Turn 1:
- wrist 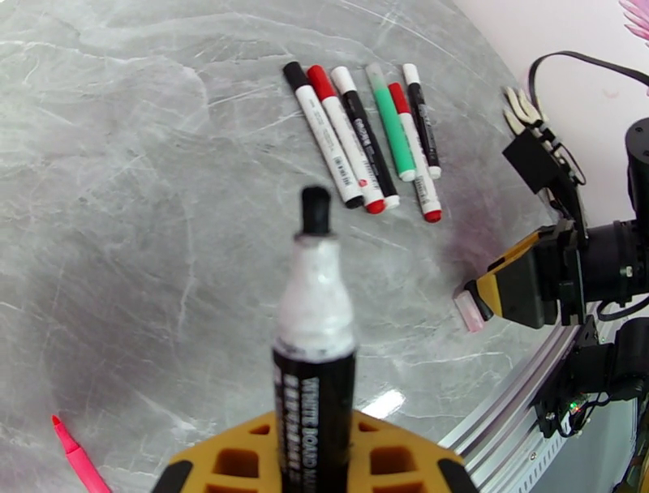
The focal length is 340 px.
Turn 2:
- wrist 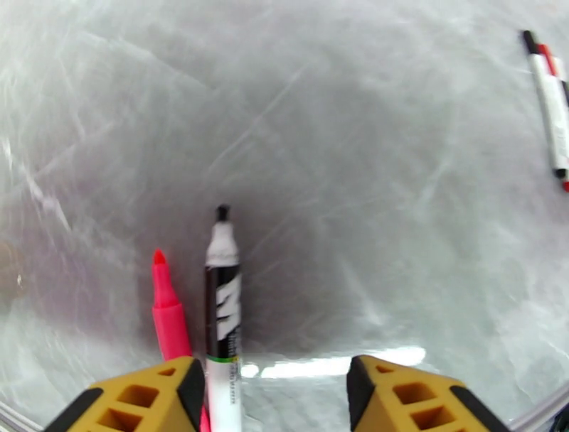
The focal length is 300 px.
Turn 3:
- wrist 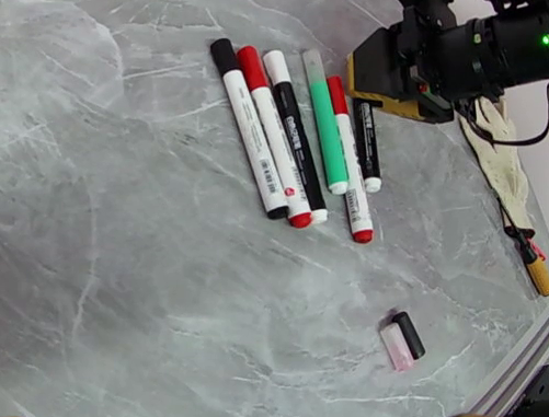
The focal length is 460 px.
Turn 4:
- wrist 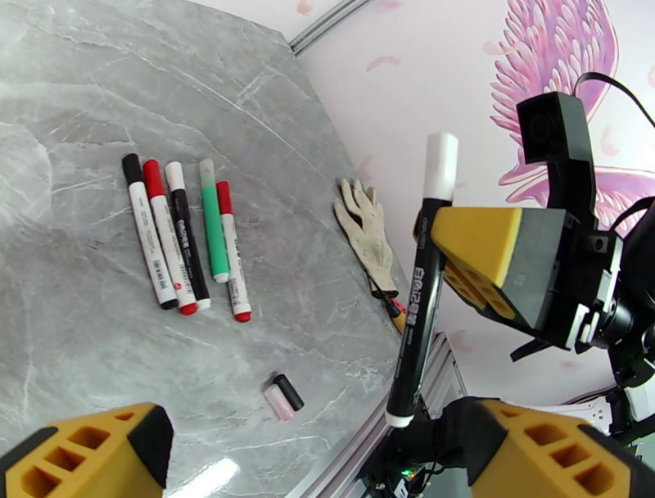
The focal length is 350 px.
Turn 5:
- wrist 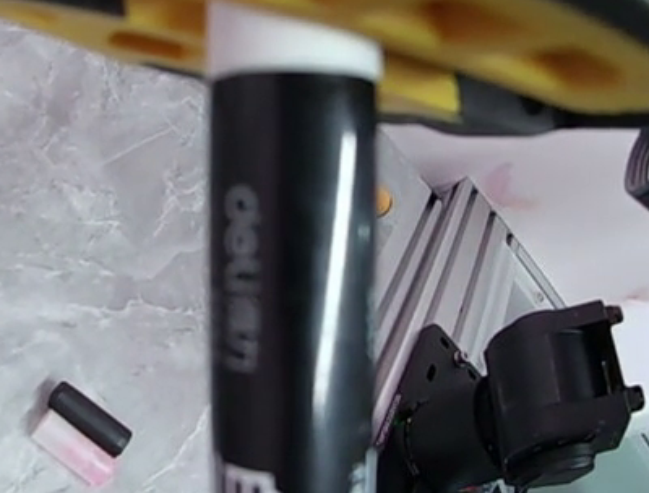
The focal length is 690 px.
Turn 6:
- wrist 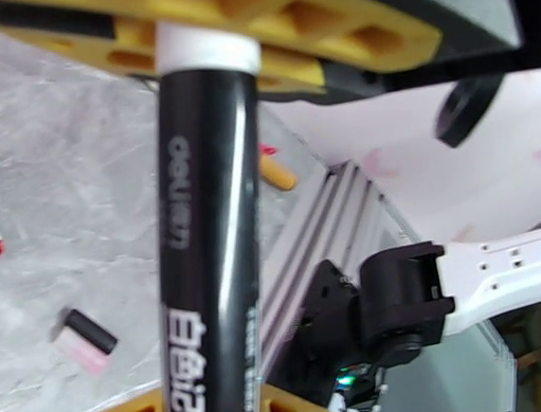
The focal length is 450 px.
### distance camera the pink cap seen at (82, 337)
26.7 cm

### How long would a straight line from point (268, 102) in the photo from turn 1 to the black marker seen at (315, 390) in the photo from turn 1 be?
26.1 cm

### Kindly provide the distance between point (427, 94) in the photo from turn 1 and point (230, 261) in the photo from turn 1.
28.5 cm

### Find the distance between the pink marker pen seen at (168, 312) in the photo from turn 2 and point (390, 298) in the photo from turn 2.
10.8 cm

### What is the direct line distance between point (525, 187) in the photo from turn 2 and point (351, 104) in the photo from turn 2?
14.0 cm

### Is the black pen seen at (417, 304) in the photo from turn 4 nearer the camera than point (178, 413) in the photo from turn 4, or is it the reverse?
the black pen seen at (417, 304) in the photo from turn 4

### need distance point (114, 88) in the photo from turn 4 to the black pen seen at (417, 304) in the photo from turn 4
35.6 cm

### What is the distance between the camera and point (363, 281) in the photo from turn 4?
51.3 cm

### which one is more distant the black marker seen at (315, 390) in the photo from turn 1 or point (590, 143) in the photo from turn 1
point (590, 143) in the photo from turn 1

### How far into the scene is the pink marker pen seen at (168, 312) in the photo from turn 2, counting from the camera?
12.4 cm

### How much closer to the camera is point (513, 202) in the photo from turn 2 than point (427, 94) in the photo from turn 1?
19.1 cm

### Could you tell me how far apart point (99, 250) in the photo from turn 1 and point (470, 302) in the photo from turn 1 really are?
29.2 cm

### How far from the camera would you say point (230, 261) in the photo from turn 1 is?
22.1 cm

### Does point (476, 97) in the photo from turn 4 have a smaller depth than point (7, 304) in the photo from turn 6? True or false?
false

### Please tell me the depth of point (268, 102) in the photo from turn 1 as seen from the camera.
26.2 cm

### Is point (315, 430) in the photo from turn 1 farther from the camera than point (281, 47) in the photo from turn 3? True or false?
false

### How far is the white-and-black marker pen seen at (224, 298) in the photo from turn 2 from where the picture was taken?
12.5 cm

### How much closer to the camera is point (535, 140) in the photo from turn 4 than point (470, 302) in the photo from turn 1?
10.1 cm

